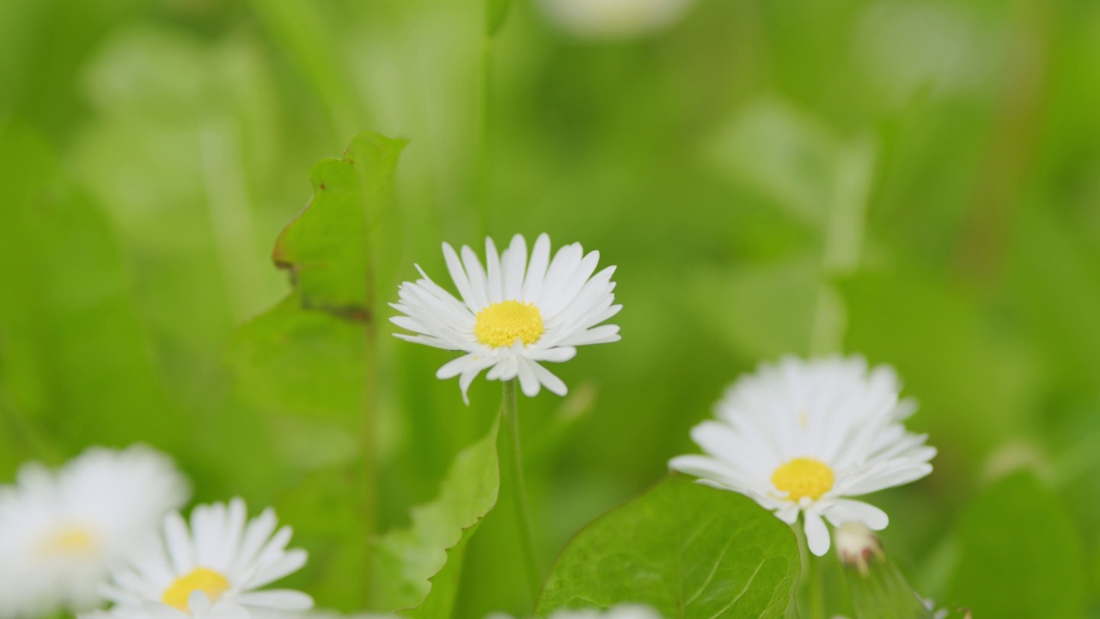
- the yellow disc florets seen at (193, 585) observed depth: 0.14m
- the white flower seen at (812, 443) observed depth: 0.14m
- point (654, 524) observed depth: 0.13m
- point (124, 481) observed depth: 0.18m
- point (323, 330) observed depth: 0.17m
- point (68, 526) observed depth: 0.18m
